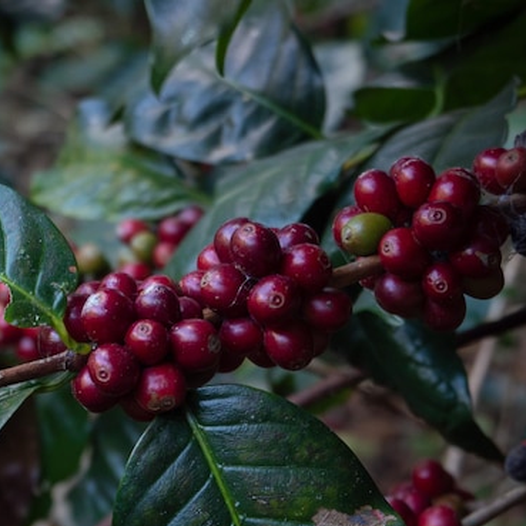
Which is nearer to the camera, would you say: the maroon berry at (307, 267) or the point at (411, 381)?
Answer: the maroon berry at (307, 267)
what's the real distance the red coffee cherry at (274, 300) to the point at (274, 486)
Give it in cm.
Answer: 4.8 cm
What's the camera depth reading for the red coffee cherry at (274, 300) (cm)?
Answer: 32.8 cm
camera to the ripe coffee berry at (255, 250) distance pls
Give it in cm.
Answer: 33.4 cm
